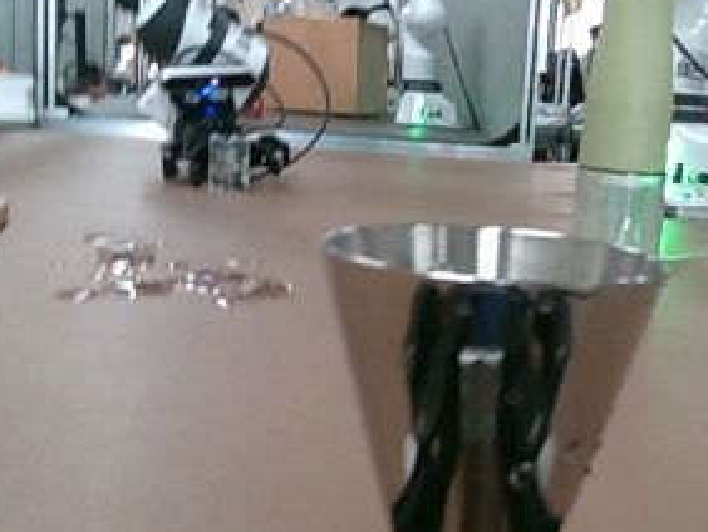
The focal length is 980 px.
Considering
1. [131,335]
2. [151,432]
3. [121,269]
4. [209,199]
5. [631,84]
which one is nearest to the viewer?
[151,432]

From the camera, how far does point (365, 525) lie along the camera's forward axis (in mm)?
304

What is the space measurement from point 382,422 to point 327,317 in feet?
1.421

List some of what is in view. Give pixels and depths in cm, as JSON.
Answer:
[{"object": "steel jigger", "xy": [490, 392], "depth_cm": 12.5}]

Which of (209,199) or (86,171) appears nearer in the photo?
(209,199)

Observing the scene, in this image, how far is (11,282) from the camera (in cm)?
62.0

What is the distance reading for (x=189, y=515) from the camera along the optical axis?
12.21 inches

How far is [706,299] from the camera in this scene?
0.671m

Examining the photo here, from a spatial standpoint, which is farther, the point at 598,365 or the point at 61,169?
the point at 61,169

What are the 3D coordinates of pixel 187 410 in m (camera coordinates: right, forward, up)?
(-0.065, 0.404, -0.057)

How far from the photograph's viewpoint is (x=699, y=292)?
2.267ft

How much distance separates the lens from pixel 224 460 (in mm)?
354

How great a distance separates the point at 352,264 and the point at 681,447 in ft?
0.935

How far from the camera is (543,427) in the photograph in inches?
5.06

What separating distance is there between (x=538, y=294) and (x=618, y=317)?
14 mm

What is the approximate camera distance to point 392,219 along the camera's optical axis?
0.970 m

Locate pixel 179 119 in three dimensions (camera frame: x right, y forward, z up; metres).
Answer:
(-0.198, 1.175, 0.171)

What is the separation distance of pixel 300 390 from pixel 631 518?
0.556 feet
